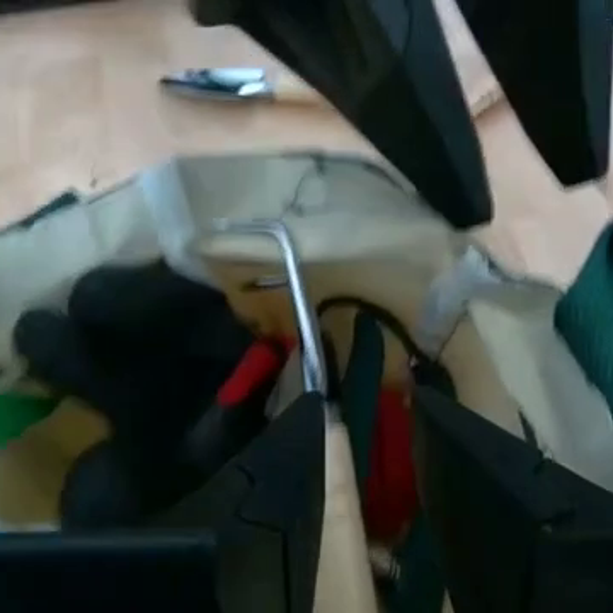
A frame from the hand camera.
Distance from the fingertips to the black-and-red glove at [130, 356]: 7 cm.
